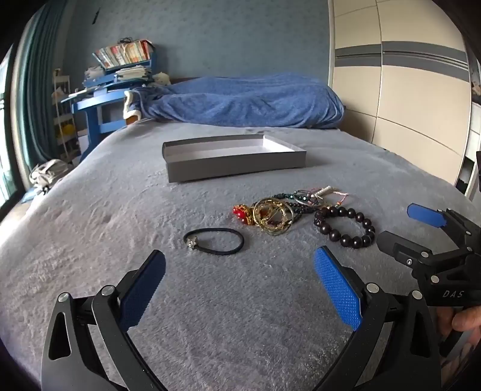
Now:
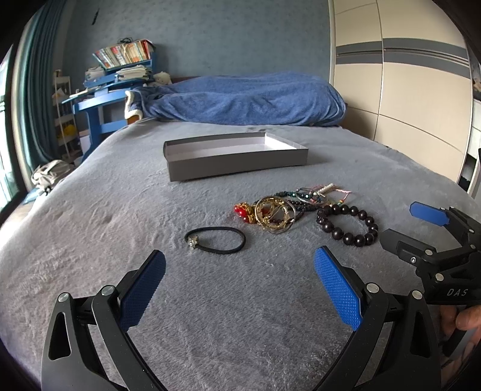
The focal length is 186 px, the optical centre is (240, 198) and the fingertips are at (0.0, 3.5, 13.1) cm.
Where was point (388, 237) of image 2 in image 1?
[385, 239]
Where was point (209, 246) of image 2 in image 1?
[208, 247]
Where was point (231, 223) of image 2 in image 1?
[230, 224]
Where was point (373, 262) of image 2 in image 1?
[370, 264]
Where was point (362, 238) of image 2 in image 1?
[359, 239]
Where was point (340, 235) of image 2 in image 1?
[338, 237]
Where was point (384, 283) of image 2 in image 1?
[382, 284]
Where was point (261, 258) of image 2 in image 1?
[259, 259]
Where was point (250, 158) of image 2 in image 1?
[249, 160]
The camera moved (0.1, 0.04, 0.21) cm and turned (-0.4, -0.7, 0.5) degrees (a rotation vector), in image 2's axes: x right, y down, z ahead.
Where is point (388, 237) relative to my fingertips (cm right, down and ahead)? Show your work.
Match in image 1: (385, 239)
Lens distortion: too large to triangulate
Depth ≈ 11.3 cm
Right of the camera ≈ 12.1 cm
Down from the camera ≈ 3.1 cm
Offset = (right, down, depth) − fingertips = (12.1, 3.1, 11.3) − (0.0, 3.5, 13.1) = (12.1, -0.4, -1.8) cm
Between the fingers? no
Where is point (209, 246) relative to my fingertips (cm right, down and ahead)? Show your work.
Match in image 1: (208, 247)
Lens distortion: small
Corrected for the turn = (208, 247) rotated by (0.4, 0.7, -0.5) degrees = (211, 246)
Disparity in x = 211 − 209 = 2 px, too small to triangulate
Depth ≈ 17.8 cm
Right of the camera ≈ -3.1 cm
Down from the camera ≈ 4.8 cm
Offset = (right, down, depth) − fingertips = (-3.1, 4.8, 17.8) − (0.0, 3.5, 13.1) = (-3.1, 1.3, 4.7) cm
Between the fingers? no
